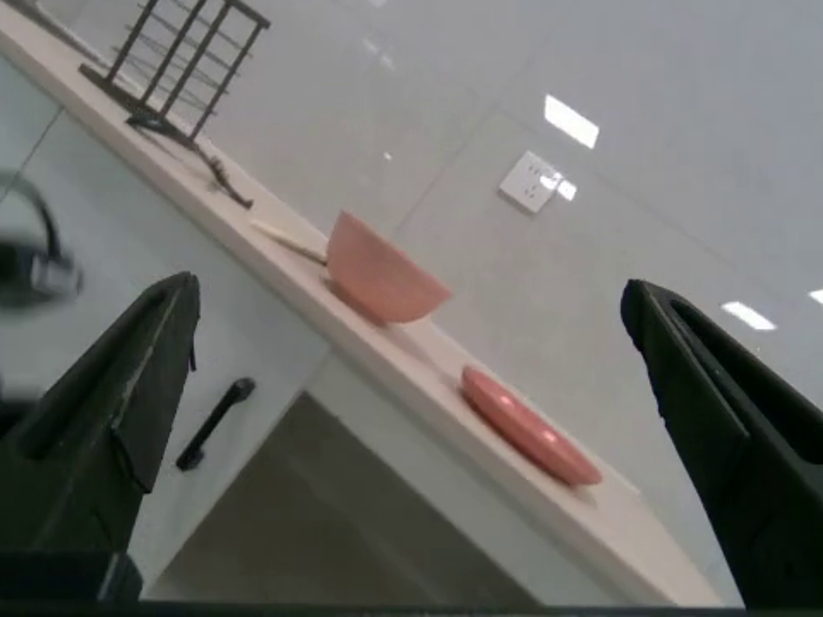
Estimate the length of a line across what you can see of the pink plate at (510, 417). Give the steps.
Actual size ≈ 15.5 cm
Endpoints: (461, 377), (590, 484)
Size in pixels = √((590 - 461)² + (484 - 377)²) = 168 px
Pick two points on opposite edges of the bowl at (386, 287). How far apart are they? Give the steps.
Actual size ≈ 12.4 cm
Endpoints: (329, 242), (423, 316)
Size in pixels = √((423 - 329)² + (316 - 242)²) = 120 px
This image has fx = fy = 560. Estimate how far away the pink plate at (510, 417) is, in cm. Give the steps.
Distance = focal length · actual size / size in pixels = 560 · 15.5 / 168 = 51.7 cm
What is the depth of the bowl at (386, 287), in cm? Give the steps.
Distance = focal length · actual size / size in pixels = 560 · 12.4 / 120 = 57.9 cm
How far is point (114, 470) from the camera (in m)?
0.08
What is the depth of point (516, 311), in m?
1.00
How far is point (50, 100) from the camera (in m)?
0.59
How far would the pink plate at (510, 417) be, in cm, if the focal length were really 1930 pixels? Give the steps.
Distance = focal length · actual size / size in pixels = 1930 · 15.5 / 168 = 178.1 cm
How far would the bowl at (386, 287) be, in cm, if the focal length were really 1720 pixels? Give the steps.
Distance = focal length · actual size / size in pixels = 1720 · 12.4 / 120 = 177.7 cm
